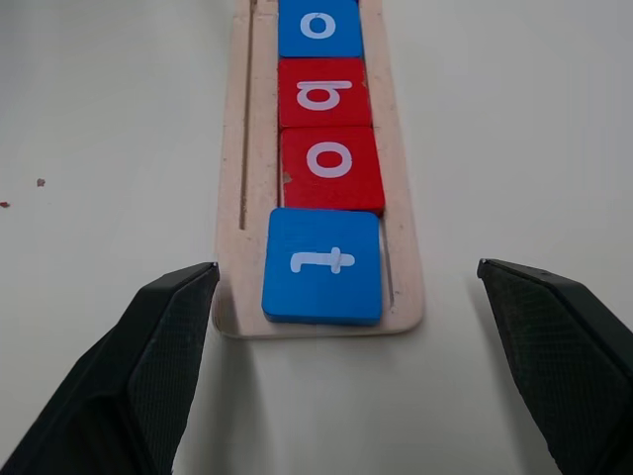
1. Does the width of the blue block at pixel (321, 276) exceed 0.054 meters?
A. Yes
B. No
B.
2. I need the width of the red block at pixel (323, 93).
A. 0.019 meters
B. 0.033 meters
C. 0.010 meters
B.
3. Which is farther away in this picture, the blue block at pixel (321, 276) or the wooden tray?
A. the blue block
B. the wooden tray
B.
